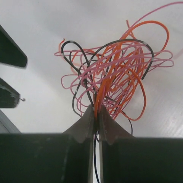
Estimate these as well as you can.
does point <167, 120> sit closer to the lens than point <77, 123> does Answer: no
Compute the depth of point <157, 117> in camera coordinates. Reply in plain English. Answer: That's 8.2 inches.
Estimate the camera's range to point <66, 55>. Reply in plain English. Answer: Around 10.8 inches.
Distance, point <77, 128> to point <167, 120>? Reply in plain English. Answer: 6.5 inches
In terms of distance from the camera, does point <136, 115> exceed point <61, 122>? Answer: no
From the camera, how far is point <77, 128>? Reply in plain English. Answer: About 3.4 inches from the camera.
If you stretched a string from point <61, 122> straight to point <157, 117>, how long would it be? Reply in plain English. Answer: approx 6.3 inches
